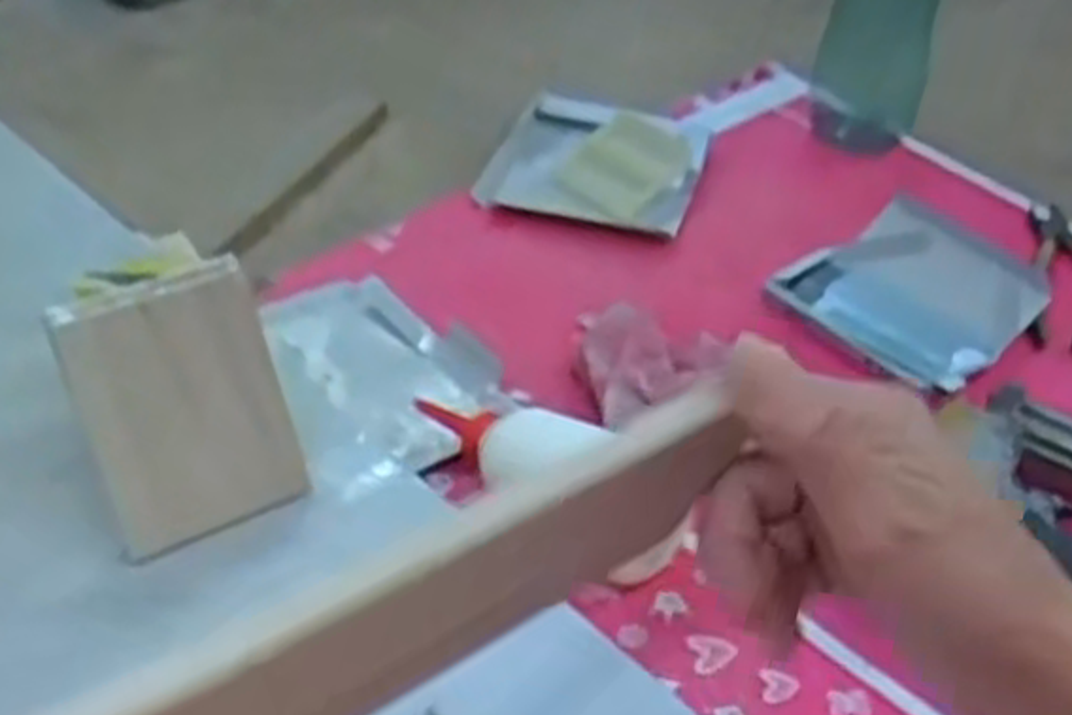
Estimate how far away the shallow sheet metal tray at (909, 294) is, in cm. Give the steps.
Endpoints: (767, 283), (1050, 299)
True span ~ 17.0 cm
Span in the image = sqrt((1050 - 767)**2 + (299 - 283)**2) = 283 px
Focal length ~ 1350 px
Depth = focal length * true span / span in the image = 1350 * 17.0 / 283 = 81.1 cm
